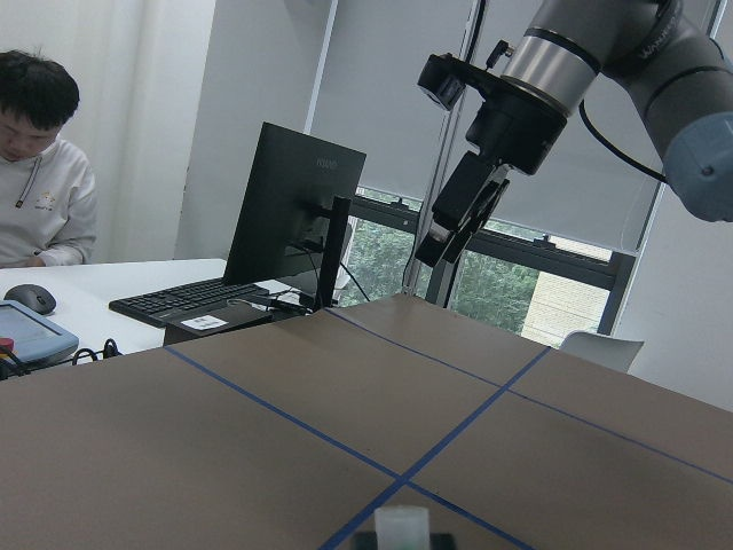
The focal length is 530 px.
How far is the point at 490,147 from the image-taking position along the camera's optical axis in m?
0.467

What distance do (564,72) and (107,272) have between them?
124.2cm

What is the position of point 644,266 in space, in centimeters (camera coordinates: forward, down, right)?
(224.6, -4.6, 117.3)

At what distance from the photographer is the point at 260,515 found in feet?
1.547

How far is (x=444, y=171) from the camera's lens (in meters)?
1.360

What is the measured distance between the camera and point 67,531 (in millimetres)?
403

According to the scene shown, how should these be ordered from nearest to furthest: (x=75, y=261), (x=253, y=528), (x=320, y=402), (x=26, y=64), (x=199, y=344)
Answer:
(x=253, y=528), (x=320, y=402), (x=199, y=344), (x=26, y=64), (x=75, y=261)

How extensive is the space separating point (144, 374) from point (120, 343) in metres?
0.353

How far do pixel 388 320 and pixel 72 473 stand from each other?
30.06 inches

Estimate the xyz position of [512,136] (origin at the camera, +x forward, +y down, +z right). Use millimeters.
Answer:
(461, -122, 126)

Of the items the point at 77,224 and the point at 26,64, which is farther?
the point at 77,224

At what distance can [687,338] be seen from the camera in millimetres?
2189

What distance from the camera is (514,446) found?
28.26 inches

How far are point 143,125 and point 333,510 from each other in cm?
226.2

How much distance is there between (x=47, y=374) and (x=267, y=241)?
531 mm

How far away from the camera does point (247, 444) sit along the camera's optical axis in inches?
22.58

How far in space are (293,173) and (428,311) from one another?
48.6 cm

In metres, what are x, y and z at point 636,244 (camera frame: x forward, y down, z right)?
(2.289, -0.141, 1.161)

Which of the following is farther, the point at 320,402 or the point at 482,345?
the point at 482,345

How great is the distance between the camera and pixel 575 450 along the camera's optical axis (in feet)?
2.449

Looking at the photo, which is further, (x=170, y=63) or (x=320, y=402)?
(x=170, y=63)

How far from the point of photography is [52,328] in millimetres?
894

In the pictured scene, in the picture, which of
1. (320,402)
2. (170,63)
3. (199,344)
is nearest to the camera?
(320,402)
